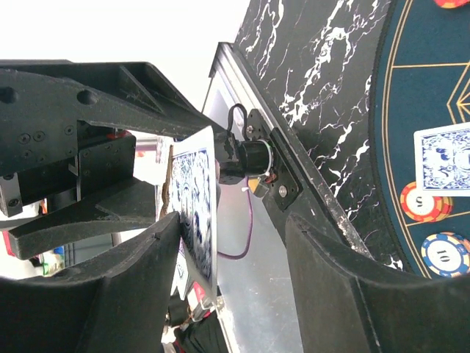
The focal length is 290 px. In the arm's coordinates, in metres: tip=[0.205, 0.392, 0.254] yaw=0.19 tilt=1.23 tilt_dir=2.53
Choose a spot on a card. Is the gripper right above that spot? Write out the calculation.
Card: at (441, 147)
Where the gripper would land: (461, 188)
Error right in the picture ~ -0.019 m
Error up in the picture ~ 0.035 m
Picture right, in the arm's axes = (cos(yaw), sin(yaw)) = (cos(0.19), sin(0.19)) = (0.982, 0.189)
Picture up, in the arm's axes = (-sin(yaw), cos(yaw)) = (-0.189, 0.982)
Move = error right * picture right + error up * picture up = -0.019 * (0.982, 0.189) + 0.035 * (-0.189, 0.982) = (-0.025, 0.031) m
Goal = tip + move = (0.205, 0.392) + (-0.025, 0.031) = (0.180, 0.423) m
Length of the move = sqrt((-0.025)**2 + 0.031**2) = 0.040 m
Lined up (within 0.02 m)? 0.040 >= 0.02, so no
